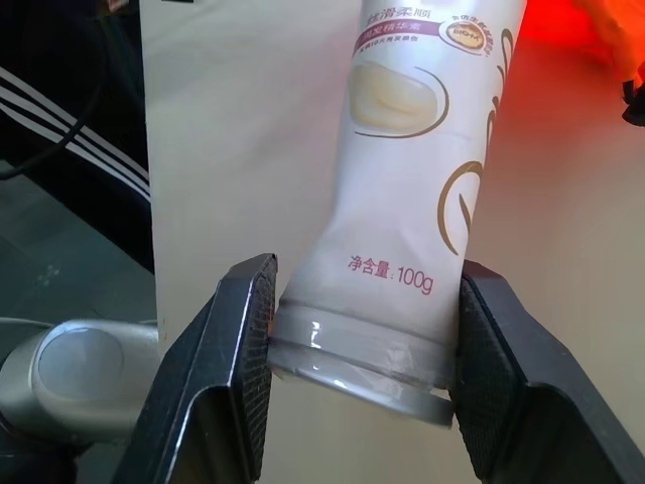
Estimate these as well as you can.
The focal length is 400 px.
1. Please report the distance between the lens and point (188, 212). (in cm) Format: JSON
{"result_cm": 19.2}
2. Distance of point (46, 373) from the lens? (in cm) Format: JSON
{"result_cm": 28.4}
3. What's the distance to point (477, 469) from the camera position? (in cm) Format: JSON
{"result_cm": 7.1}
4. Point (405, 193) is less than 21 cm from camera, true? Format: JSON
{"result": true}
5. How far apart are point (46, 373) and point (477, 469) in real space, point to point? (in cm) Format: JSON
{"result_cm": 31.4}
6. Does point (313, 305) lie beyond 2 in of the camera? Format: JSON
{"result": true}
